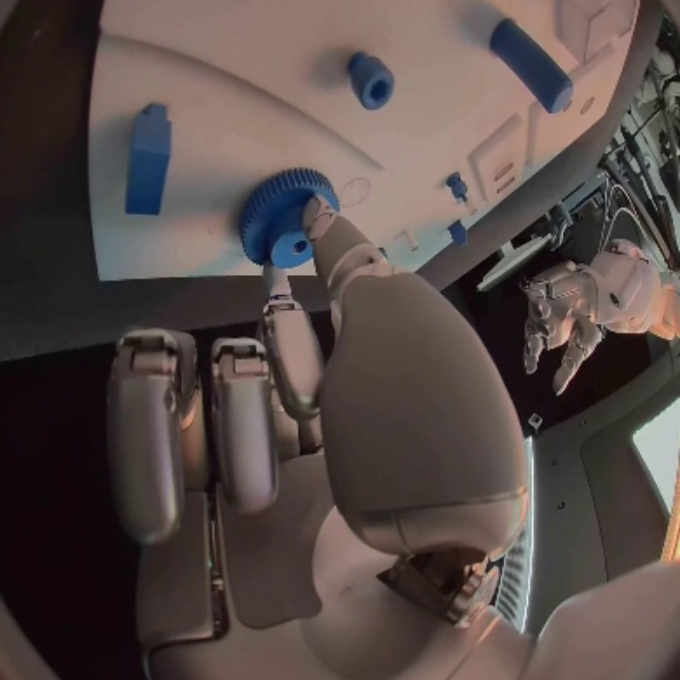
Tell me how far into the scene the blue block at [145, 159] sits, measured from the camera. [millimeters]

Approx. 43 mm.

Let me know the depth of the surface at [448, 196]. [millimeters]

Approx. 194 mm.

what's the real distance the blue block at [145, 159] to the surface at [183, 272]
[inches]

Approx. 3.8 in.

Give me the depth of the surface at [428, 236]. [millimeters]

Approx. 260 mm.

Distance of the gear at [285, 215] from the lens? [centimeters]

Approx. 11.1 cm.

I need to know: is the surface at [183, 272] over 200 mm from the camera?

No.

